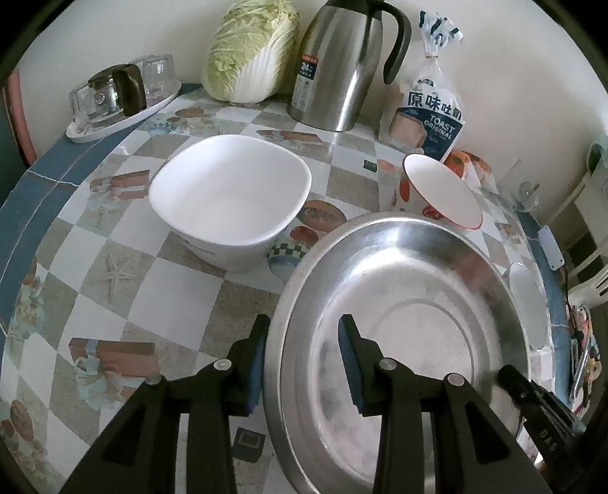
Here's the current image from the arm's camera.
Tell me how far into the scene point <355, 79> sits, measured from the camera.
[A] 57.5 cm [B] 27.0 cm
B
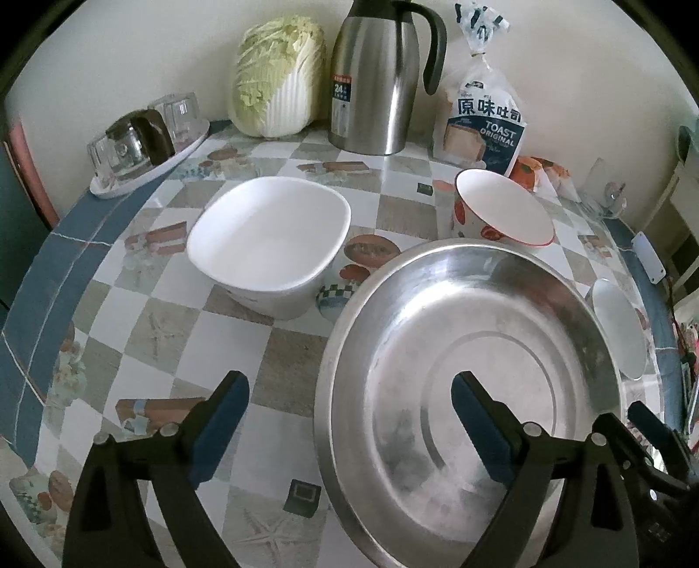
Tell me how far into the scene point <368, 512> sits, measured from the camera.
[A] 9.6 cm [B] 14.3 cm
A
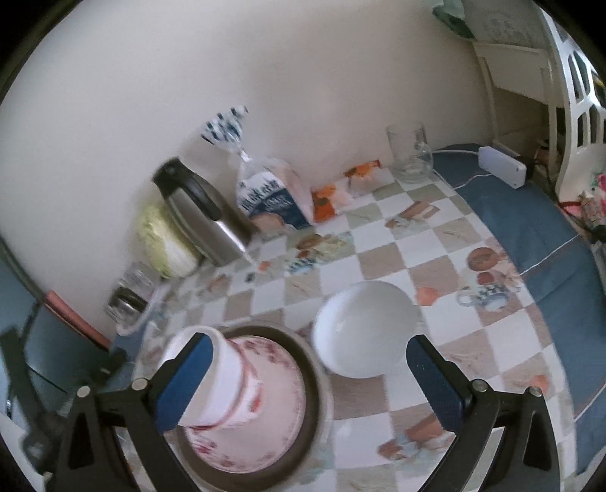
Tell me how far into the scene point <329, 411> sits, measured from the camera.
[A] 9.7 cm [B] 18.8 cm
B
